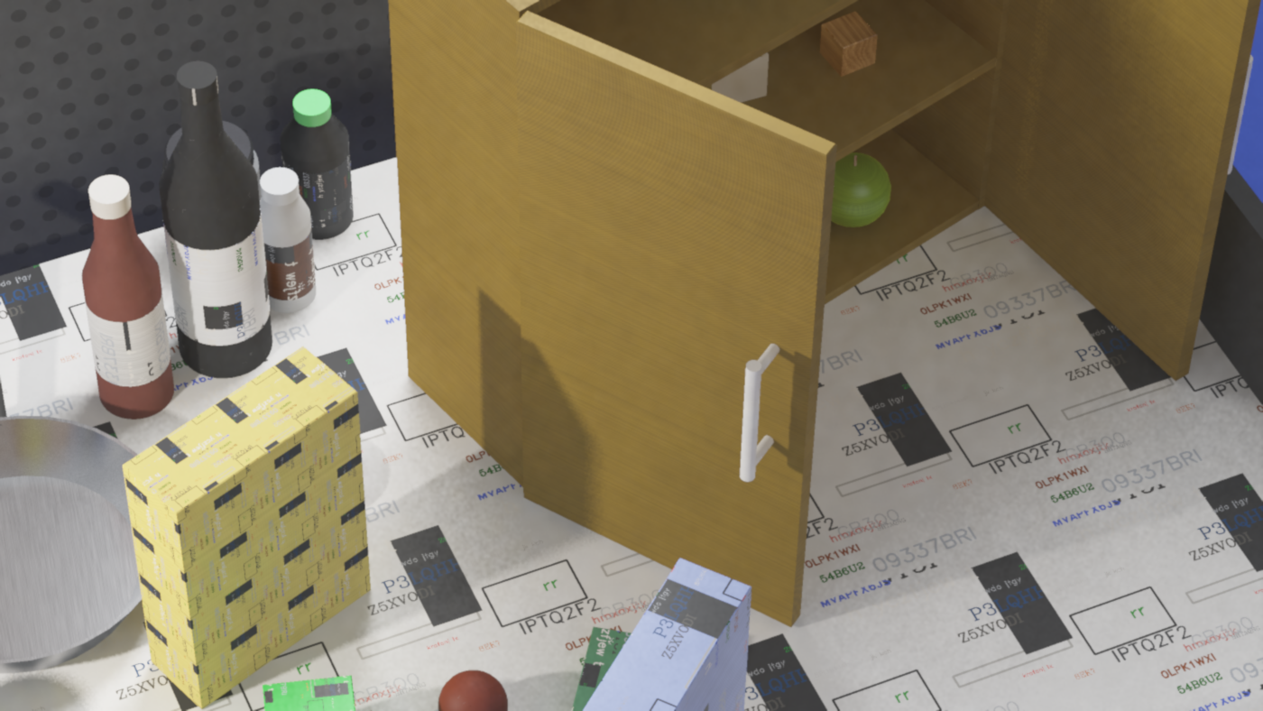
Question: Quick one: depth of the bottle seen at 214,238? Use a full sentence.
Answer: The camera sees the bottle seen at 214,238 at a depth of 2.77 m.

Question: By what amount is the cube seen at 848,43 deeper than the point at 697,143? Use a full sentence.
Answer: Along the viewing axis, the cube seen at 848,43 lies beyond the point at 697,143 by 0.44 m.

Question: Distance of the point at 768,251 from camera < 1 m?
Answer: no

